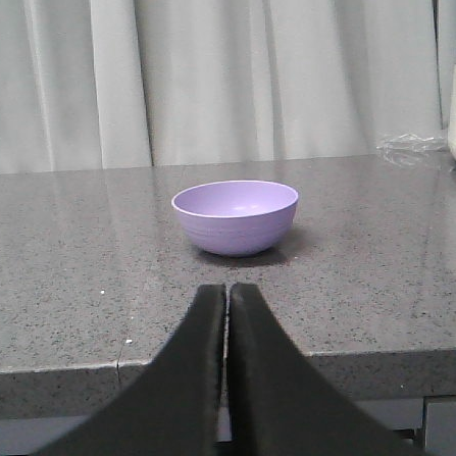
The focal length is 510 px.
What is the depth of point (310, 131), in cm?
97.6
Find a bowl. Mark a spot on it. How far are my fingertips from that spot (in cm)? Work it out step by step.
Where the fingertips would meet: pixel (229, 322), depth ≈ 12.0 cm
Bowl: pixel (235, 218), depth ≈ 47.1 cm
Ahead = object depth - fingertip depth = 47.1 - 12.0 = 35.1 cm
Right of the fingertips ≈ 0.5 cm
Down from the fingertips ≈ -0.8 cm
Distance = sqrt(ahead^2 + right^2 + down^2) = sqrt(35.1^2 + 0.5^2 + (-0.8)^2) = 35.1 cm
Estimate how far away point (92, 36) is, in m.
0.929
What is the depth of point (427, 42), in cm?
92.7
